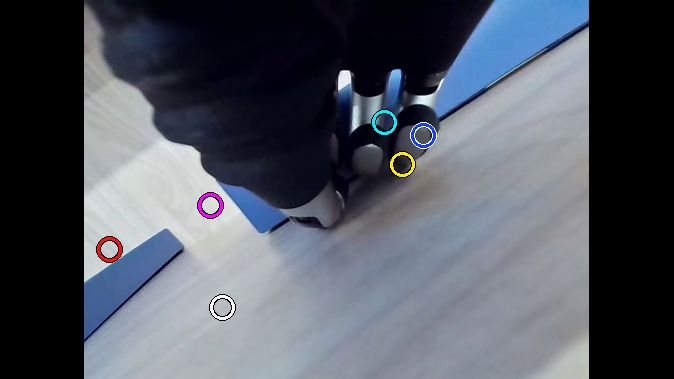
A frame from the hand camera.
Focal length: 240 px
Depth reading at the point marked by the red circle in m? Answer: Maybe 0.342 m.
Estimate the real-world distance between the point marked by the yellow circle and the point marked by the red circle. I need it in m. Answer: Around 0.431 m.
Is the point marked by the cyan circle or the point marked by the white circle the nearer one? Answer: The point marked by the white circle is closer.
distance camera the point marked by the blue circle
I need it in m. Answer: About 0.109 m.
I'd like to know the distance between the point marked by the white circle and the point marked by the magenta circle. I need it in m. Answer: They're about 0.287 m apart.
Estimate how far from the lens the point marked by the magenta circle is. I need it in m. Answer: 0.354 m, roughly.
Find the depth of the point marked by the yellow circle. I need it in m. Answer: Looks like 0.124 m.
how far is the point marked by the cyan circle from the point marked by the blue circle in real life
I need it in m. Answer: Around 0.029 m, point to point.
